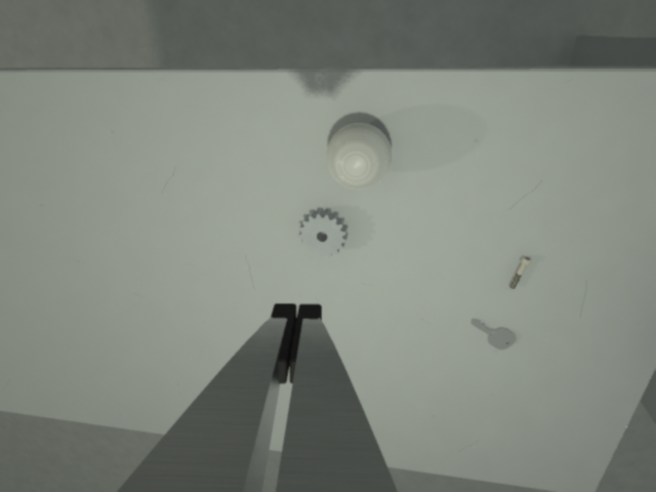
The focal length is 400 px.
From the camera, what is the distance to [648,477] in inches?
67.95

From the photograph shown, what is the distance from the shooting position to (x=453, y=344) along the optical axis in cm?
46.3

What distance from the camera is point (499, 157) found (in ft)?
1.179

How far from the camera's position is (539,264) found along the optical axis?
401mm

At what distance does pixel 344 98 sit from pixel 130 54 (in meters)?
1.188

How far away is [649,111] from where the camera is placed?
1.063 ft

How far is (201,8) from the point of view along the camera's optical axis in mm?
1160

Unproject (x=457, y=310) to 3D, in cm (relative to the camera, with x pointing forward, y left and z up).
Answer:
(44.1, -14.1, -7.0)

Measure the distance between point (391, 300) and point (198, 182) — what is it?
9.55 inches

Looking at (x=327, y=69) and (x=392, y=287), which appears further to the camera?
(x=392, y=287)

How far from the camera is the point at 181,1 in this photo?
3.805 ft

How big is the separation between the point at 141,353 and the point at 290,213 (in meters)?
0.315

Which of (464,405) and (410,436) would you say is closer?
(464,405)

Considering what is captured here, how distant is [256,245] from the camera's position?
444 mm

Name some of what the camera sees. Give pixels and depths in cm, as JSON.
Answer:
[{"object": "key", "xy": [496, 335], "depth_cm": 44.4}, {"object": "bolt", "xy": [520, 272], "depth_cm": 40.0}, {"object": "gear", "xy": [320, 239], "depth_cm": 41.3}]

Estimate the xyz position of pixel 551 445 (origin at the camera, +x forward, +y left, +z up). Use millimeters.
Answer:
(511, -283, -252)

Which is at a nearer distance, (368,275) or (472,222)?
(472,222)

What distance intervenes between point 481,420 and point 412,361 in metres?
0.127
